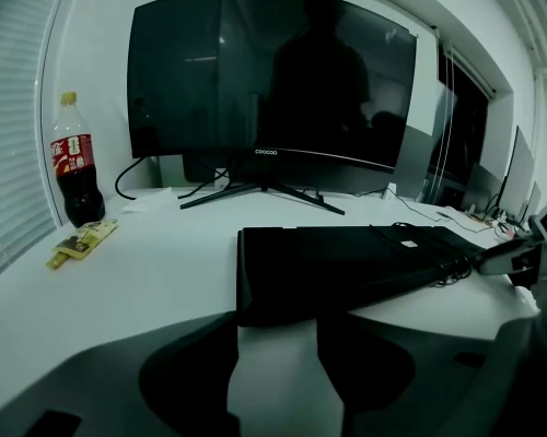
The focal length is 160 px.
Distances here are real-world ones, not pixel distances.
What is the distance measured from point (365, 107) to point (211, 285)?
407mm

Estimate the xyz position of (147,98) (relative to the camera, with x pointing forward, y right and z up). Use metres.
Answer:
(0.254, -0.261, 0.252)

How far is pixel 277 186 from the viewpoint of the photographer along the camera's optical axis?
405mm

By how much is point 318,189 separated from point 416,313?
41.5cm

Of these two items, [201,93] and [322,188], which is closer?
[201,93]

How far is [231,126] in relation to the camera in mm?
299

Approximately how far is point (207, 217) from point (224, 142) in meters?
0.159

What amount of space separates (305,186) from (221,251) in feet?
1.175

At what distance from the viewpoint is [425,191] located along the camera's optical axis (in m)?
0.821

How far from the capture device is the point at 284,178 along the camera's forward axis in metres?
0.468

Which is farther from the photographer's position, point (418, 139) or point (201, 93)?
point (418, 139)

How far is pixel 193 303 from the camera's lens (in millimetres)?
124

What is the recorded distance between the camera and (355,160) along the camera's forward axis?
334 millimetres

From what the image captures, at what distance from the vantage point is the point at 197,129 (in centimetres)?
29.7

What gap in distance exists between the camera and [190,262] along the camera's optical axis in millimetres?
171

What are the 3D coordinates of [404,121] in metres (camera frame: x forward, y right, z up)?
(0.288, 0.294, 0.226)

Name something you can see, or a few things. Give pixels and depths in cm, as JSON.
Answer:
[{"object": "curved monitor", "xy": [267, 80], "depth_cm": 25.9}]

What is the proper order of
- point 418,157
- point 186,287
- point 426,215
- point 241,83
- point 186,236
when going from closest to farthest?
1. point 186,287
2. point 186,236
3. point 241,83
4. point 426,215
5. point 418,157
